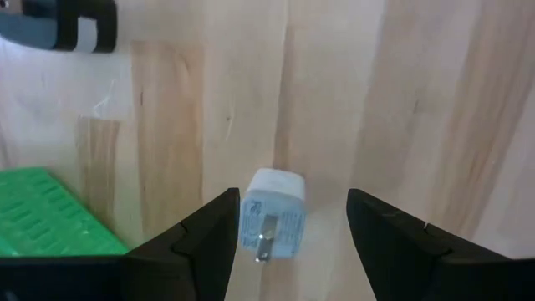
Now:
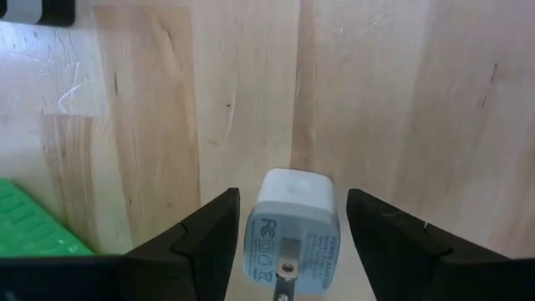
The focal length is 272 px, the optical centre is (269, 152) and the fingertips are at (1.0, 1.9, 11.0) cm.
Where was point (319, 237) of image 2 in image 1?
[291, 215]
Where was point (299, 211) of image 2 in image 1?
[279, 198]
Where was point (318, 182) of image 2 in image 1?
[293, 179]
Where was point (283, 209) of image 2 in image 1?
[267, 197]
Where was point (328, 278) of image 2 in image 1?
[295, 245]
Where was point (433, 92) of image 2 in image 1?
[375, 117]
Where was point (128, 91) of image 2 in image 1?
[151, 104]
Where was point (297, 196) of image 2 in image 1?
[277, 187]
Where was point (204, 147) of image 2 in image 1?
[207, 149]
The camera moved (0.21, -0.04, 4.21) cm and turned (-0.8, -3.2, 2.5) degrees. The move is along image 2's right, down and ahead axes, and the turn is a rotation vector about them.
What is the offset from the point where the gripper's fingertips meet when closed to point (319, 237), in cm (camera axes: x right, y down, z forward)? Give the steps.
Same point in image 1: (291, 215)
Lens distortion: small
Corrected for the turn = (291, 215) rotated by (0.8, 3.2, -2.5) degrees = (309, 210)
Shift in y = 210 − 237 = -27 px
Pixels from centre = 210 − 152 = 58 px
Depth = (focal length × move down − pixels from centre × move ahead) ÷ shift = (272 × (-0.04) − 58 × 4.21) ÷ (-27) = (-10.88 − 244.18) ÷ (-27) = -255.06 ÷ (-27) = 9.4 cm
Right of the camera = (x − centre x) × depth ÷ focal length = (319 − 269) × 9.4 ÷ 272 = 1.7 cm
Down from the camera = (y − centre y) × depth ÷ focal length = (237 − 152) × 9.4 ÷ 272 = 2.9 cm
From the fingertips = (right, down, depth) − fingertips = (1.7, 2.9, 9.4) − (1.0, 1.9, 11.0) = (0.7, 1.0, -1.6) cm
Between the fingers? yes
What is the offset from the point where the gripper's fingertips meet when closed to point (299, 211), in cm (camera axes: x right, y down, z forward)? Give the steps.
Same point in image 1: (279, 198)
Lens distortion: small
Corrected for the turn = (279, 198) rotated by (0.8, 3.2, -2.5) degrees = (296, 193)
Shift in y = 193 − 211 = -18 px
Pixels from centre = 193 − 152 = 41 px
Depth = (focal length × move down − pixels from centre × move ahead) ÷ shift = (272 × (-0.04) − 41 × 4.21) ÷ (-18) = (-10.88 − 172.61) ÷ (-18) = -183.49 ÷ (-18) = 10.2 cm
Right of the camera = (x − centre x) × depth ÷ focal length = (299 − 269) × 10.2 ÷ 272 = 1.1 cm
Down from the camera = (y − centre y) × depth ÷ focal length = (211 − 152) × 10.2 ÷ 272 = 2.2 cm
From the fingertips = (right, down, depth) − fingertips = (1.1, 2.2, 10.2) − (1.0, 1.9, 11.0) = (0.1, 0.3, -0.8) cm
Between the fingers? yes
